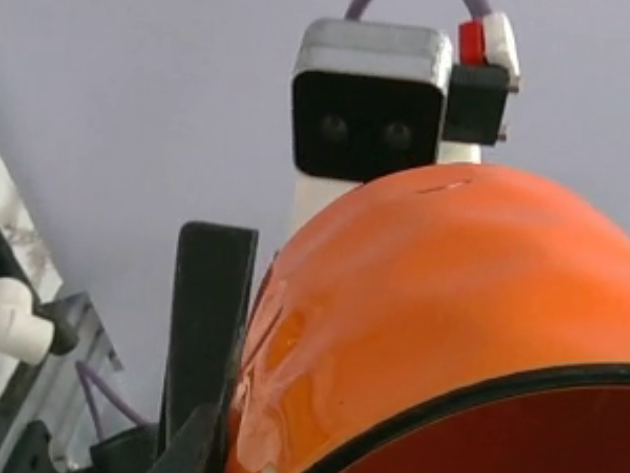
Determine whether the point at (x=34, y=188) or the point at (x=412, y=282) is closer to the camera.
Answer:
point at (x=412, y=282)
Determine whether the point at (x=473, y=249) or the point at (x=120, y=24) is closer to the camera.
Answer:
point at (x=473, y=249)
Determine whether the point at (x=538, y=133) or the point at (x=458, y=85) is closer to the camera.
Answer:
point at (x=458, y=85)
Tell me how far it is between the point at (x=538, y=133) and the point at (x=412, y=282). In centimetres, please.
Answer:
67.1
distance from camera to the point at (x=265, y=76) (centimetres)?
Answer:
75.0
